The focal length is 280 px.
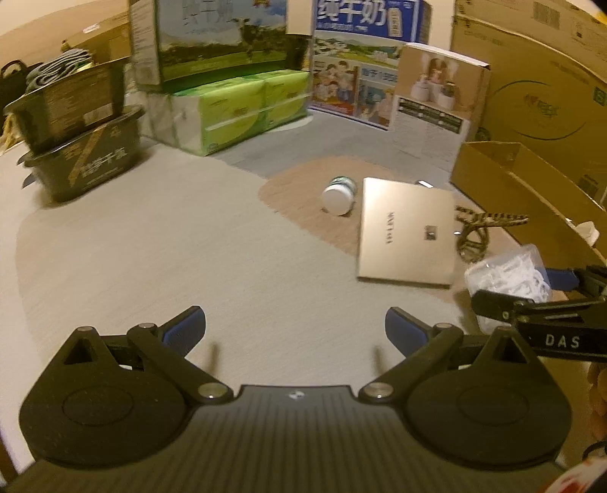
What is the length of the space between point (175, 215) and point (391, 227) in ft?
0.706

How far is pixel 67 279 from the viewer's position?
0.206 metres

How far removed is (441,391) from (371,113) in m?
0.546

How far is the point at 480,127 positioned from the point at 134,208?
580mm

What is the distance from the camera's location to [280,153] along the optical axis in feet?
1.302

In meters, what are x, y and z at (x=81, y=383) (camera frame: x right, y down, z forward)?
(-0.055, 0.036, 0.049)

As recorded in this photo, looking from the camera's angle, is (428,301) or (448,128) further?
(448,128)

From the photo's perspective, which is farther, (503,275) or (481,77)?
(481,77)

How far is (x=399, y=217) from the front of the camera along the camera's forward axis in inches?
8.97

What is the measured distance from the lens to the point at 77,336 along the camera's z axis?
0.070 meters

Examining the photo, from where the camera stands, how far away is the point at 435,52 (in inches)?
11.94

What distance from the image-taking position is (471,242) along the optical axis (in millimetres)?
256

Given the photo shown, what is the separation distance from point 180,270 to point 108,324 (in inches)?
3.10

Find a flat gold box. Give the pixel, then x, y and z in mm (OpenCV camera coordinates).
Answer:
(408, 231), at (94, -7, 225)

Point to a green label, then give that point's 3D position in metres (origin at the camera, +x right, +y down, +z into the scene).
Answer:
(345, 181), at (0.051, -0.061, 0.287)

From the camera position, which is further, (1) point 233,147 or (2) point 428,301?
(1) point 233,147

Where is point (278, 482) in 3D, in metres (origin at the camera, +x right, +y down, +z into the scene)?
(-0.003, 0.041, 0.035)

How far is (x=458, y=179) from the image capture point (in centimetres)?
34.4

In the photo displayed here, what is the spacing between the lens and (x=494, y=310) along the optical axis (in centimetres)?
14.7
